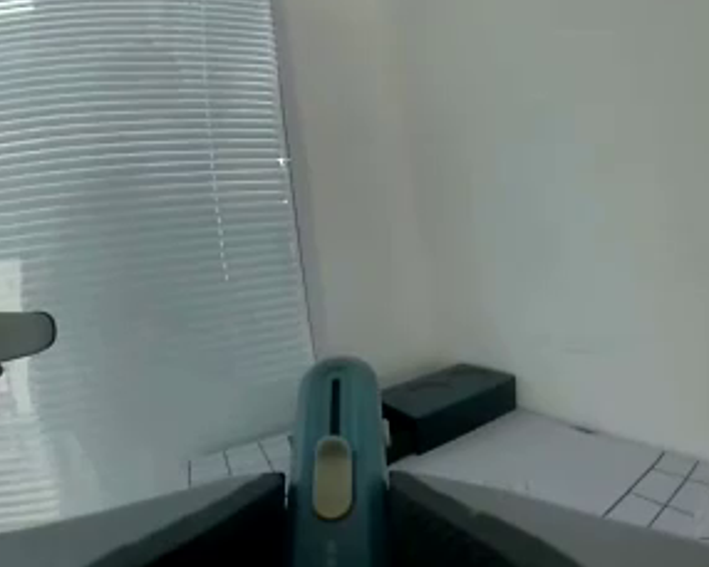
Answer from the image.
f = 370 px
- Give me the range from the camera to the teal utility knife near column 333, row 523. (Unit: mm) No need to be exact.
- 91 millimetres
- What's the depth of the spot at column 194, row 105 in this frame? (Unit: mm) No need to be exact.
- 608 millimetres
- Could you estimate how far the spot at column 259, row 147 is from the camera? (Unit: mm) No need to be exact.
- 657 millimetres
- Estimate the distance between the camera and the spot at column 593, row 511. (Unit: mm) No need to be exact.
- 317 millimetres
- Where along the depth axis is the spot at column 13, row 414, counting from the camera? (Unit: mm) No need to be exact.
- 464 millimetres
